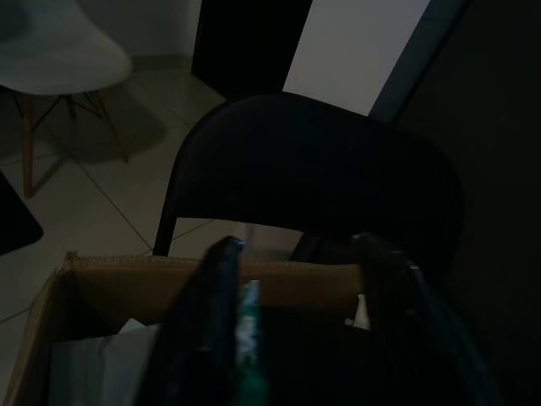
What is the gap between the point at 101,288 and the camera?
36.4 centimetres

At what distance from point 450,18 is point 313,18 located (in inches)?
7.52

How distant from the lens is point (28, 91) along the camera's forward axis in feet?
2.699

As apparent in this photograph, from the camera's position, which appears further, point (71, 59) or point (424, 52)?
point (71, 59)

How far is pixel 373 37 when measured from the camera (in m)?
0.435

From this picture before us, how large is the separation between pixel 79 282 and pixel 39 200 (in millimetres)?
841

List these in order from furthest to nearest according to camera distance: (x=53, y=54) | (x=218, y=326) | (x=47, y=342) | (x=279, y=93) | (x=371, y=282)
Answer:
(x=53, y=54) → (x=279, y=93) → (x=47, y=342) → (x=371, y=282) → (x=218, y=326)

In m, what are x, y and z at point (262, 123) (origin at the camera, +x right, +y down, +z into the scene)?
(-0.014, -0.097, 0.434)

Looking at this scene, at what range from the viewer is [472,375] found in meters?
0.062

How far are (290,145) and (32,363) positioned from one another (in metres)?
0.343

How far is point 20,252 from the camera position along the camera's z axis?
0.893 metres

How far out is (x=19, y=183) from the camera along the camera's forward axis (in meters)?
1.034

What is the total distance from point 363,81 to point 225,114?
19.0 centimetres

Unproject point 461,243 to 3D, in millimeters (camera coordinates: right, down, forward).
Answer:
(307, 68, 565)

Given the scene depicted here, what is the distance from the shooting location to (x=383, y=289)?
0.277 ft

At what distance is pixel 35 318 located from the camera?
303mm

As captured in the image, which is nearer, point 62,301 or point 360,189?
point 62,301

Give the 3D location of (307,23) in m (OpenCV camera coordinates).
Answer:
(0.047, -0.251, 0.486)

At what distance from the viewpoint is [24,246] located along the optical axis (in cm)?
90.7

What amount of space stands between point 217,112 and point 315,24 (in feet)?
0.630

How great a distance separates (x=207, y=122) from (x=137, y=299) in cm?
22.5

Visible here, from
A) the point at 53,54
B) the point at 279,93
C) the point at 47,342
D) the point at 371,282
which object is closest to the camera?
the point at 371,282

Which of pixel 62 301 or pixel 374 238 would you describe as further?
pixel 62 301
